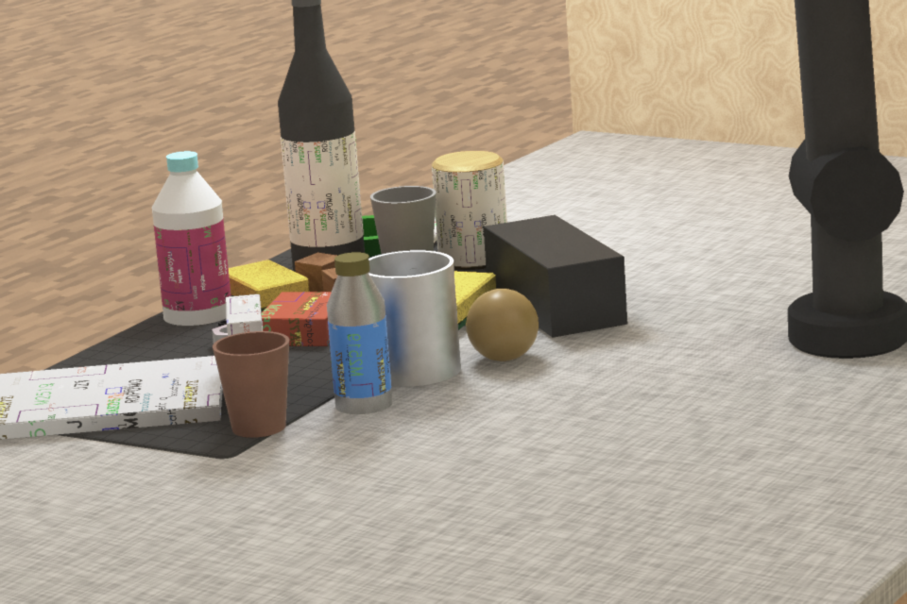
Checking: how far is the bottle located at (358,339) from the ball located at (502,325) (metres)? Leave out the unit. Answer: 0.16
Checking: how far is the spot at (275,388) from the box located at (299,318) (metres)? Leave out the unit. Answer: 0.24
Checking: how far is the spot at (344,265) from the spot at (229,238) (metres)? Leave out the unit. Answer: 2.97
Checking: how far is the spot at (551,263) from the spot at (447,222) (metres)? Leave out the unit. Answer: 0.25
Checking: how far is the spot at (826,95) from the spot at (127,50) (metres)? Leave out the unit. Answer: 5.07
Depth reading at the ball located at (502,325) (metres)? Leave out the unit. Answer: 2.31
